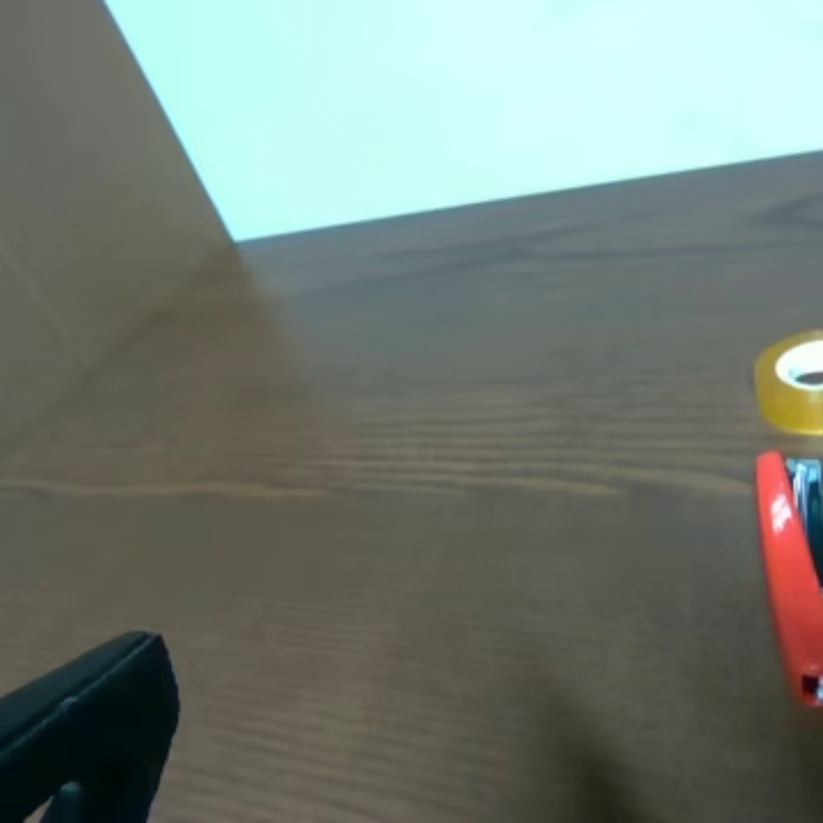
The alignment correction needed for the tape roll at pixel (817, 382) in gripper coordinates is 142 millimeters to the right and 67 millimeters down.
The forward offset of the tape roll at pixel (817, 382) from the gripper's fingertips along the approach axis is 246 millimeters.
